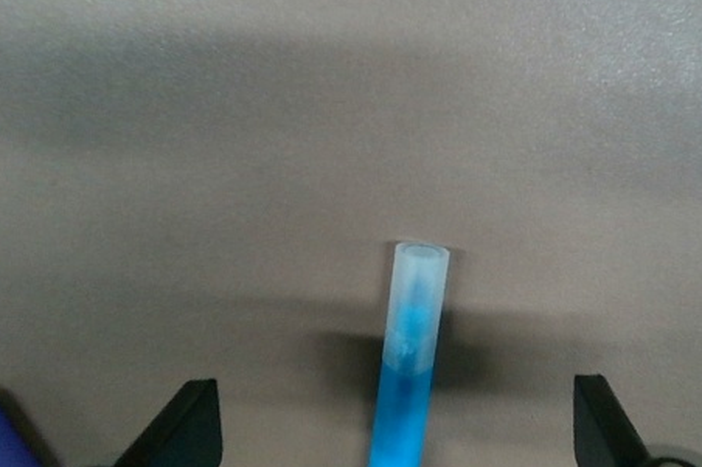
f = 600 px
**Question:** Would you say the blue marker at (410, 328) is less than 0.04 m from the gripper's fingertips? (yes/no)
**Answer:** yes

